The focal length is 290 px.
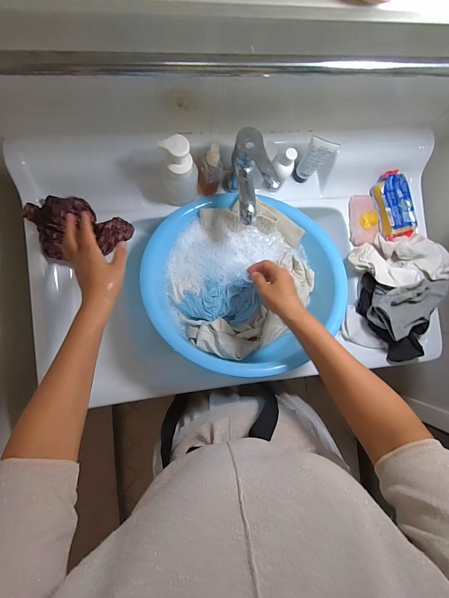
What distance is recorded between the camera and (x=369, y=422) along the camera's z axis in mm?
359

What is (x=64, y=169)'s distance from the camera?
20.91 inches

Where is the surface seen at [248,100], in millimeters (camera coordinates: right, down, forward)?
(52, -424, 611)

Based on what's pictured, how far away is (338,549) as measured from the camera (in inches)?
7.74

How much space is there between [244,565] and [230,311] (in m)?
0.406

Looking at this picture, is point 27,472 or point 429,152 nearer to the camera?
point 27,472

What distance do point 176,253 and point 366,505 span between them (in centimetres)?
48.1

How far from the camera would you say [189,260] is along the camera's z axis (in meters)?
0.581

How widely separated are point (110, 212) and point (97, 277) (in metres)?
0.227

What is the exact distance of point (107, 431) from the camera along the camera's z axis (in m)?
1.288

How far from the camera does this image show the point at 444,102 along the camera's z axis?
540 mm

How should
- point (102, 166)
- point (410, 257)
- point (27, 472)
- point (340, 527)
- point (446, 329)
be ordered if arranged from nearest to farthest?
point (340, 527), point (27, 472), point (102, 166), point (410, 257), point (446, 329)

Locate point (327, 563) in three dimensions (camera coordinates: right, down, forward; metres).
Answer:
(0.069, 0.176, 0.191)

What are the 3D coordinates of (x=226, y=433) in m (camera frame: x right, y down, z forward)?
(0.003, 0.203, 0.430)

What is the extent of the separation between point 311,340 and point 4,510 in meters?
0.376

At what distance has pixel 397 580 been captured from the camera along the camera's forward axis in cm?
18.2

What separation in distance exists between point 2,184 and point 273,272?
0.583 meters

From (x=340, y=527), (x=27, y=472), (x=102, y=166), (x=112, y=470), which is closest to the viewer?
(x=340, y=527)

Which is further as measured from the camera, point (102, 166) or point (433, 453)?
point (102, 166)

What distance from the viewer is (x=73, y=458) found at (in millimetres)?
335

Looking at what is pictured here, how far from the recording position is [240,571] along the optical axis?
0.189 metres

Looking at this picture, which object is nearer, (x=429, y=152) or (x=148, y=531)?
(x=148, y=531)

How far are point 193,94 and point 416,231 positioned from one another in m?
0.526
